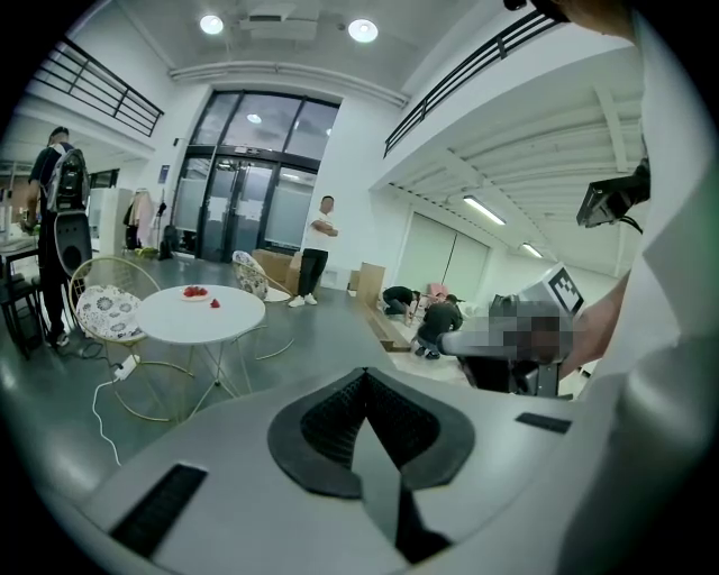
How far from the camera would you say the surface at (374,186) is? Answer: 343.9 centimeters, roughly.
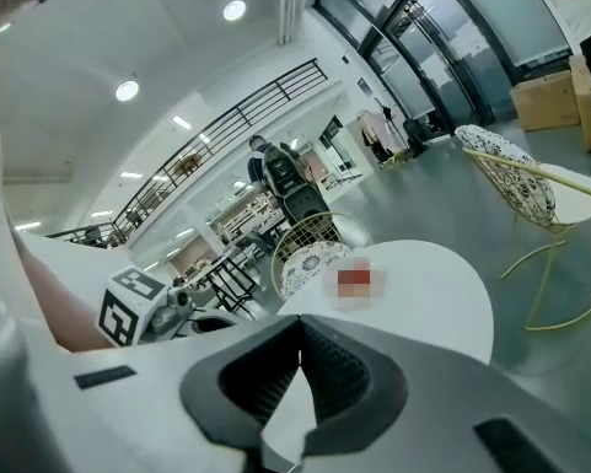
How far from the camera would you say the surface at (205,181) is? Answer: 440.7 centimeters, roughly.
